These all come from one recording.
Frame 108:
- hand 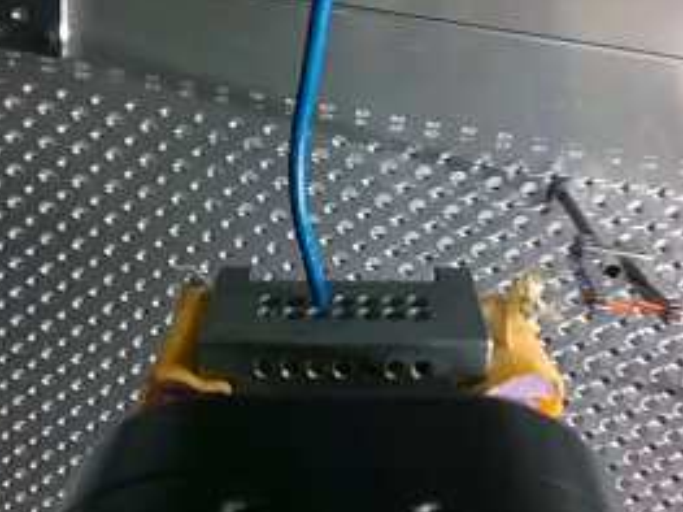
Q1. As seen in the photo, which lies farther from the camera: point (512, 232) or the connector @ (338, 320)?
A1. point (512, 232)

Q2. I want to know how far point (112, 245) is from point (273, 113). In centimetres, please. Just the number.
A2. 13.4

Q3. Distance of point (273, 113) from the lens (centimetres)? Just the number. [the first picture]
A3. 44.0

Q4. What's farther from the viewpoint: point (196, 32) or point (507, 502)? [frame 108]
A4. point (196, 32)

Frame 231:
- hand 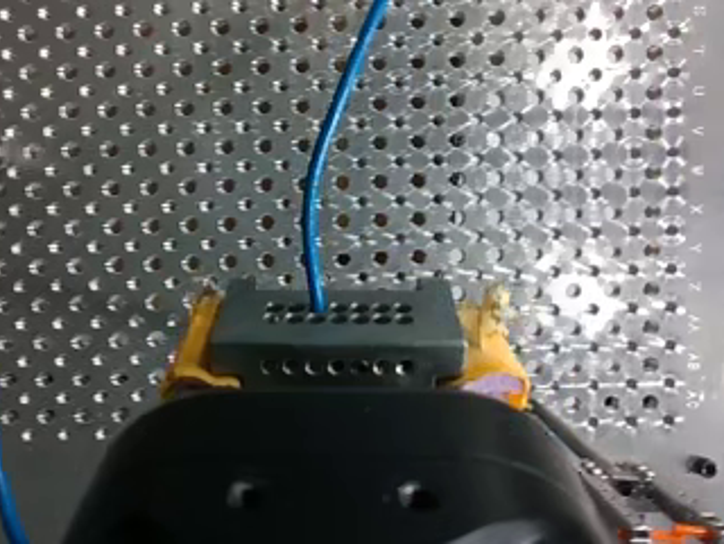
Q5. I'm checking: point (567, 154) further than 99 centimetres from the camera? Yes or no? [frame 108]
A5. no

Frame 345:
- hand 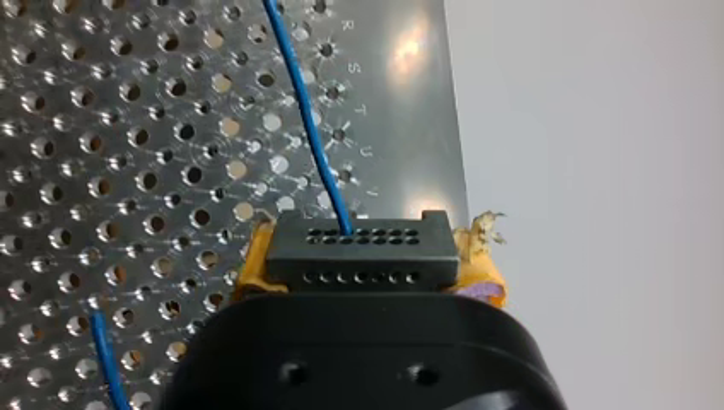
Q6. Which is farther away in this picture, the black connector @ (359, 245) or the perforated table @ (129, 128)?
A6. perforated table

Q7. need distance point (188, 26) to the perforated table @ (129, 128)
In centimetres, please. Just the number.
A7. 5.4

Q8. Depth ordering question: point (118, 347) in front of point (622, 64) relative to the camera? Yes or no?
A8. yes

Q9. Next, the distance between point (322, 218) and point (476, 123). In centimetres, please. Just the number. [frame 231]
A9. 9.4

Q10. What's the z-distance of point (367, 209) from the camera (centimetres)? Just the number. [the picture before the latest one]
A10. 35.6

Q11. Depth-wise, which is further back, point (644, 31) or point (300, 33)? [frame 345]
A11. point (644, 31)

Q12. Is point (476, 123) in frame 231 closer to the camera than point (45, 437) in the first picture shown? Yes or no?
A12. yes

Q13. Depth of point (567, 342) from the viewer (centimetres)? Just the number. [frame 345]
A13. 28.7

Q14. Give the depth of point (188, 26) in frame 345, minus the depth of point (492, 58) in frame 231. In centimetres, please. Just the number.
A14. -12.0

